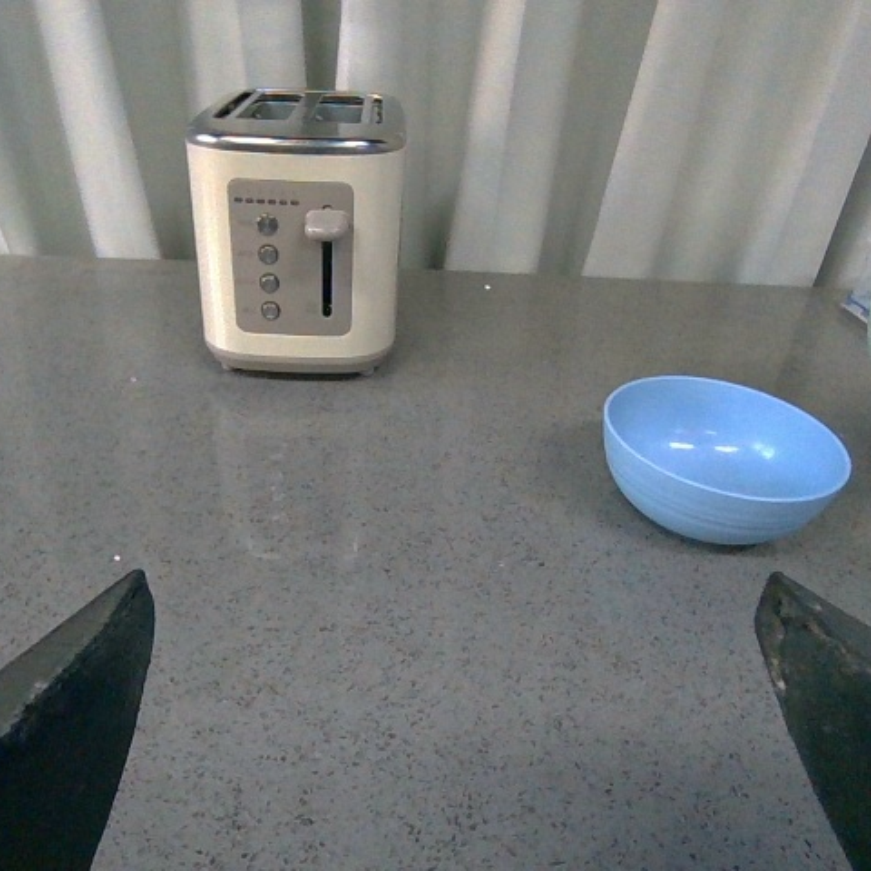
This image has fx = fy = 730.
Prompt: For alignment with the blue bowl at (726,463), what lateral step should the arm take?
Response: It's 21.0 centimetres right.

Prompt: In the direction the gripper is pointing, how far off is the blue bowl at (726,463)?
Response: About 31.0 centimetres.

